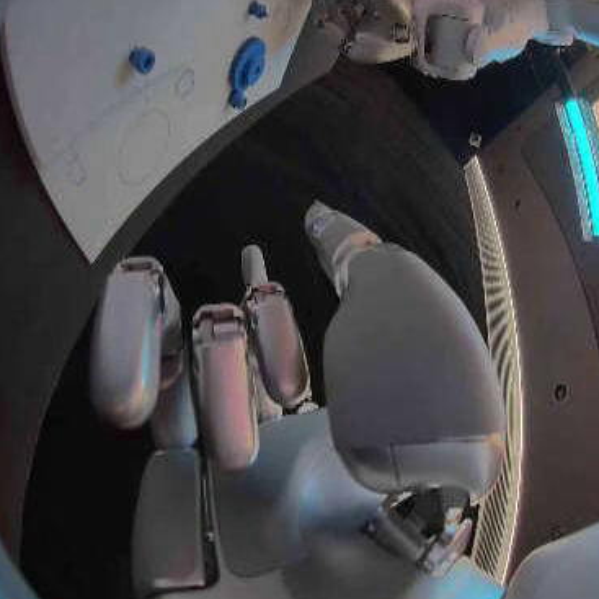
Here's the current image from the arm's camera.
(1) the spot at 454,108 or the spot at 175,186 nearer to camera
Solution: The spot at 175,186
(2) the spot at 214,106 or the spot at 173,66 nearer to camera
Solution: The spot at 173,66
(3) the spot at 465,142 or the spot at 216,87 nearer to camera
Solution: The spot at 216,87
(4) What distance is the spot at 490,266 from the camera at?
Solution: 1314 mm
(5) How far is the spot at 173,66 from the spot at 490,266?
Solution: 1995 mm
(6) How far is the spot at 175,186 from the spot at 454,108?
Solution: 2759 mm
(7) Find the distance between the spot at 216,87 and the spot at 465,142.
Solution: 2886 mm
